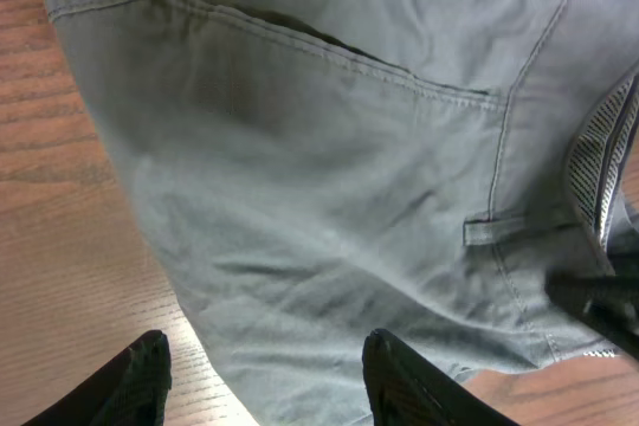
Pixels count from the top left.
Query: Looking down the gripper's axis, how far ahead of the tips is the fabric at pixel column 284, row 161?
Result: 103 millimeters
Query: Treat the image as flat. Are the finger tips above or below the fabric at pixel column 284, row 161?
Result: below
